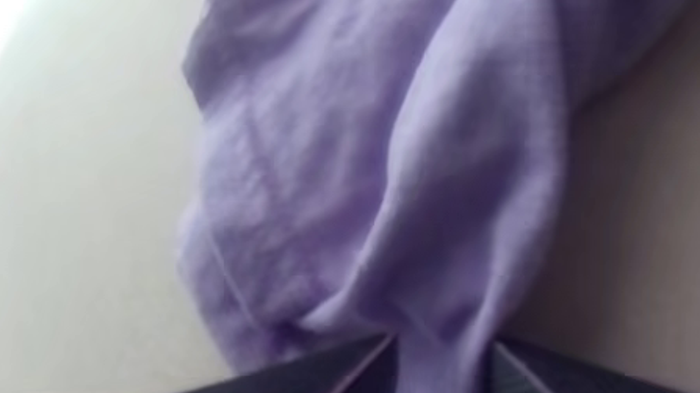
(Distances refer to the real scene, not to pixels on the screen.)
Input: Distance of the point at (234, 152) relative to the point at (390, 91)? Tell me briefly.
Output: Around 4.9 centimetres, point to point.
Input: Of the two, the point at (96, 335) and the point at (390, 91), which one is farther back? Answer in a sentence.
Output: It would be the point at (96, 335).
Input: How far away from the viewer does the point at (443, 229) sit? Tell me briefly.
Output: Roughly 11.4 centimetres from the viewpoint.
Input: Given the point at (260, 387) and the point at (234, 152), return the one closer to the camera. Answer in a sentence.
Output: It's the point at (260, 387).
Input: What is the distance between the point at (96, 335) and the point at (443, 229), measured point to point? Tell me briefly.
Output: roughly 16.3 centimetres
